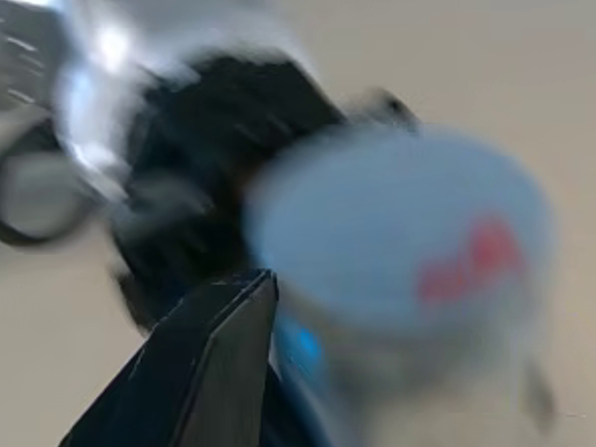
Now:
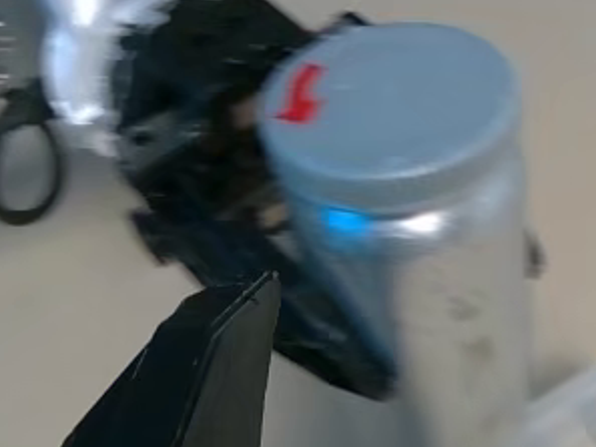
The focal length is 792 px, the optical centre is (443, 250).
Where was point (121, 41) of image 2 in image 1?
[144, 90]
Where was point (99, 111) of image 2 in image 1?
[109, 157]
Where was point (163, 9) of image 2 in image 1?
[196, 66]
